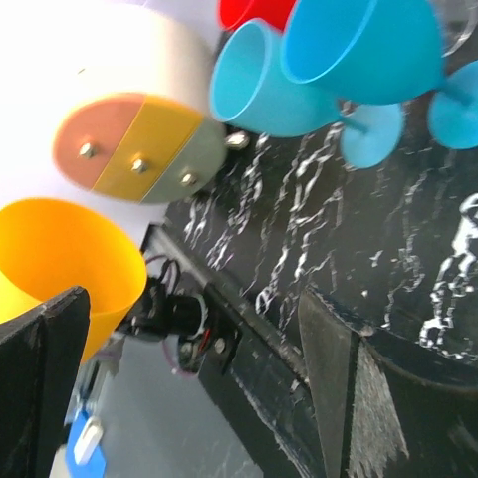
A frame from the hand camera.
Q1. 200 millimeters forward along the gripper axis — would that still leave it short of the yellow cup? Return a boolean.
A1. False

Q2. Left or right: which way must the jaws travel to line up with the yellow cup?
A2. In this image, the yellow cup sits on the gripper's left.

